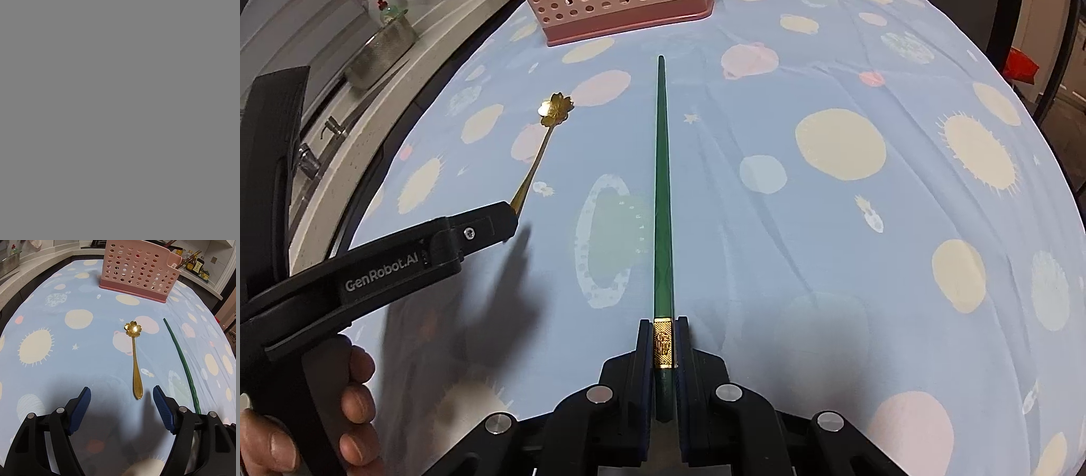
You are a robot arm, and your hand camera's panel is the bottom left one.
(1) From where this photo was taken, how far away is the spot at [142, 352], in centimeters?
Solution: 16.0
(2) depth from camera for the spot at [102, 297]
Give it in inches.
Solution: 8.4
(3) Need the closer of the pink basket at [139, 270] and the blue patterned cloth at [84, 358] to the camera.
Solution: blue patterned cloth
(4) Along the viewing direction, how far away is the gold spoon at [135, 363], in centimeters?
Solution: 14.9
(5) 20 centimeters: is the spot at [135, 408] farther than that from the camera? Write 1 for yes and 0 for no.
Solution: 0
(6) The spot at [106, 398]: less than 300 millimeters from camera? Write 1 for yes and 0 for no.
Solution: 1
